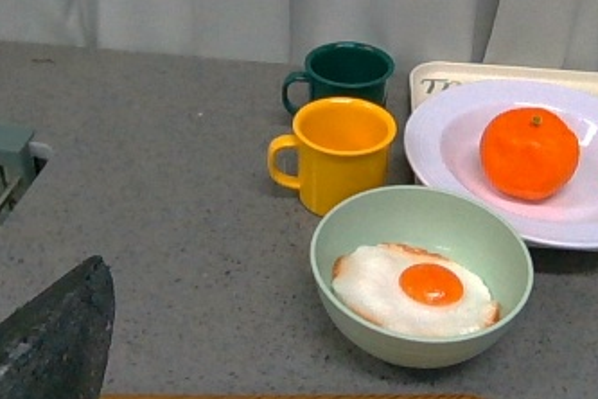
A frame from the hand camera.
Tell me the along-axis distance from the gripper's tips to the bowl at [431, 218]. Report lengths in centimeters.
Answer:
32.5 cm
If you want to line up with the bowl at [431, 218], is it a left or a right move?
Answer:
right
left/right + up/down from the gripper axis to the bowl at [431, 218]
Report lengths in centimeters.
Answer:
5.4 cm to the right, 21.8 cm down
